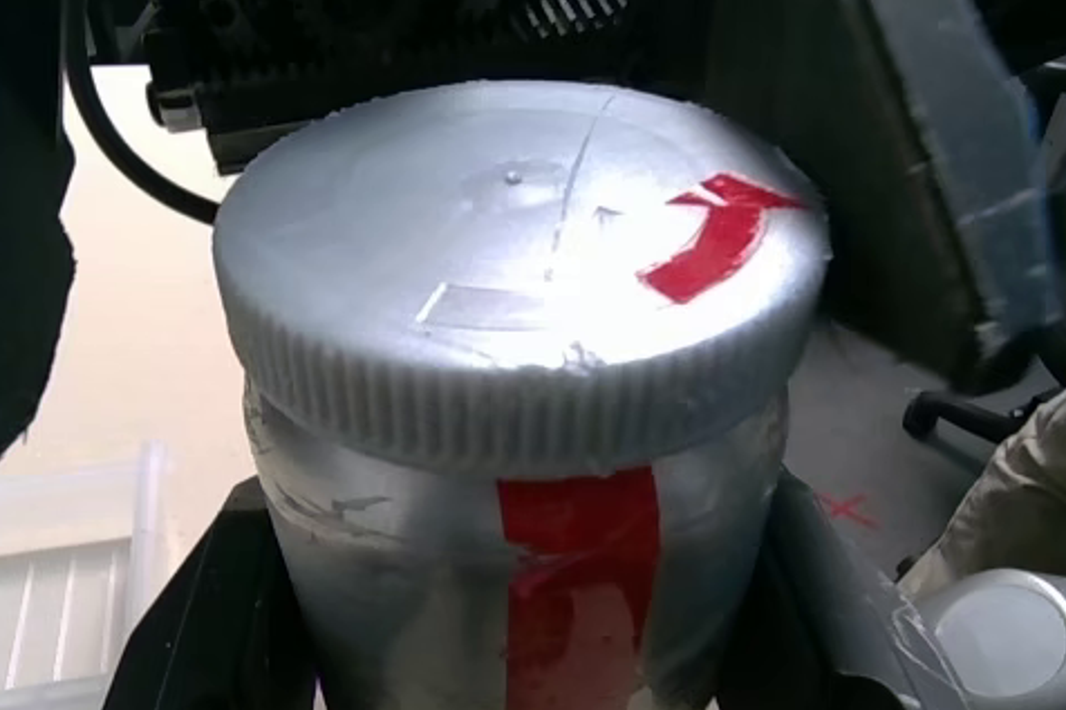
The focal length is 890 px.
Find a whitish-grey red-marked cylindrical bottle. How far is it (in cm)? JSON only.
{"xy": [518, 303], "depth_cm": 7.3}
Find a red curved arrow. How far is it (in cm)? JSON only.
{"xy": [737, 202], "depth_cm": 8.2}
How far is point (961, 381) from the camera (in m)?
0.07
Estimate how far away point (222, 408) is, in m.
0.35
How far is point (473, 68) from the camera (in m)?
0.13
